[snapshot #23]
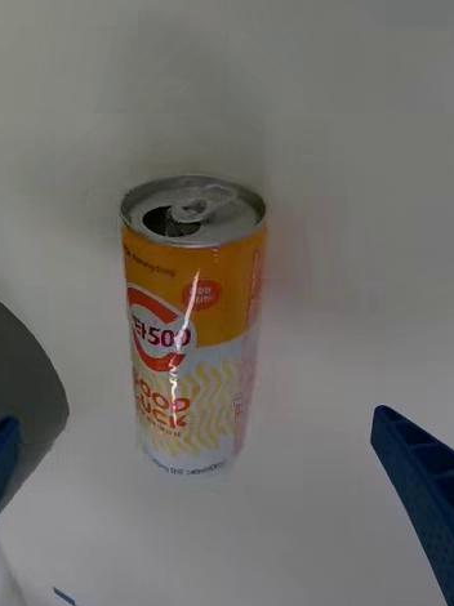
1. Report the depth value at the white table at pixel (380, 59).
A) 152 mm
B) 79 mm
A)
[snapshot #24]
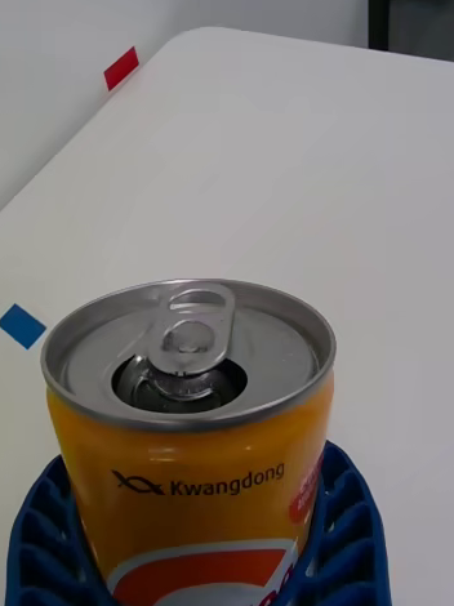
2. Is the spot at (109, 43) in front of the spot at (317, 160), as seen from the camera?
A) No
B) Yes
A)
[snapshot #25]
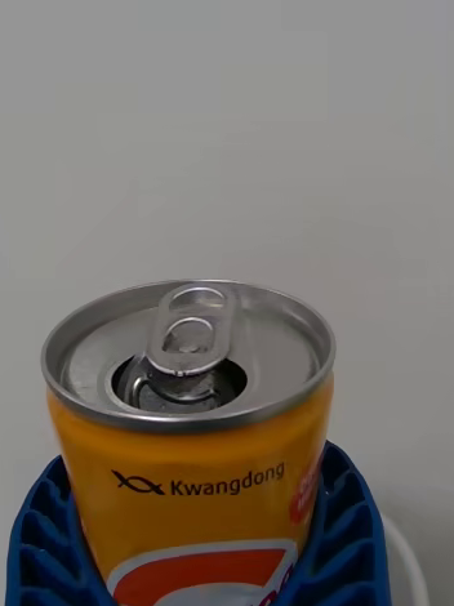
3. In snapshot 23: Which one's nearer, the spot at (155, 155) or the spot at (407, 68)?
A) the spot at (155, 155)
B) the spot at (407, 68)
B)
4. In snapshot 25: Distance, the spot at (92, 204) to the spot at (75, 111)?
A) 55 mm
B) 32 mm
A)
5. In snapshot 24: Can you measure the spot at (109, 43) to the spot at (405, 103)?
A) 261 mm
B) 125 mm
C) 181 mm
A)
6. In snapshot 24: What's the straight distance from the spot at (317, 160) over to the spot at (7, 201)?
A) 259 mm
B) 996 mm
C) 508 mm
A)
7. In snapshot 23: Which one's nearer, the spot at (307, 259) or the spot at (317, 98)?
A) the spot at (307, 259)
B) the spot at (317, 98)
B)
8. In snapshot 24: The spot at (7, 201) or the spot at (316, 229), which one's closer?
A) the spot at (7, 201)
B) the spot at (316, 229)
B)
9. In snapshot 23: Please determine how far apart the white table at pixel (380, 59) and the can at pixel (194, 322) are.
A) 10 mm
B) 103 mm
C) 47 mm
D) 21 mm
B)
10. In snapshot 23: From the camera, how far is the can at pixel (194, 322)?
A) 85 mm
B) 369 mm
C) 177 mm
C)
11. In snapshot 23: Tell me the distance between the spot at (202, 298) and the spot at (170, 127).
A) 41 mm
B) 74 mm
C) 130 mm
B)
